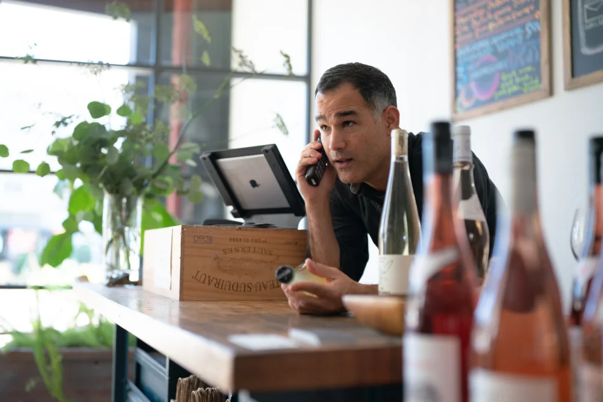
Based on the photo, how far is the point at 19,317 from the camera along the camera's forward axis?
376 cm

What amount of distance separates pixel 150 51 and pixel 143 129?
76.0 inches

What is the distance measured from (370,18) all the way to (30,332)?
8.23 feet

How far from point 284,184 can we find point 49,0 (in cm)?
294

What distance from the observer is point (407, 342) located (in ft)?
1.82

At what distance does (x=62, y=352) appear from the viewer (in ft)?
10.3

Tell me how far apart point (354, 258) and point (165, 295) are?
0.57m

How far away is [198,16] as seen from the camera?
436 cm

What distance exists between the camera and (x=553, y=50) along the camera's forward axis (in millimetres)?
2406

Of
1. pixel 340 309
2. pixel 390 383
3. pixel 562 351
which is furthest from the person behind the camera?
pixel 340 309

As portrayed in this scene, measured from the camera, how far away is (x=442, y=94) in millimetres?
3078

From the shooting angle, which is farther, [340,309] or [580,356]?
[340,309]

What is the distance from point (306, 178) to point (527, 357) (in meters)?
1.26

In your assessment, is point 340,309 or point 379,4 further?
point 379,4

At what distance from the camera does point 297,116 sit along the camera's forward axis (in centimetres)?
447

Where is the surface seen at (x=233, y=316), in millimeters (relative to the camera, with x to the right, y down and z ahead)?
(-106, 179, 1029)

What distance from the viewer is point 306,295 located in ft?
3.36

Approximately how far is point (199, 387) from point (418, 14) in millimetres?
2451

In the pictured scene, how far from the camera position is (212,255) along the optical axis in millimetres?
1433

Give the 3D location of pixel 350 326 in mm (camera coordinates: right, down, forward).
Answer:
(63, 162, 858)

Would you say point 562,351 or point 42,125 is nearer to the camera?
point 562,351

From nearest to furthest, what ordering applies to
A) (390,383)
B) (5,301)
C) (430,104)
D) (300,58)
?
(390,383)
(430,104)
(5,301)
(300,58)

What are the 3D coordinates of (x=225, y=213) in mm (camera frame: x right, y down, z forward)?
(-490, 84, 4301)
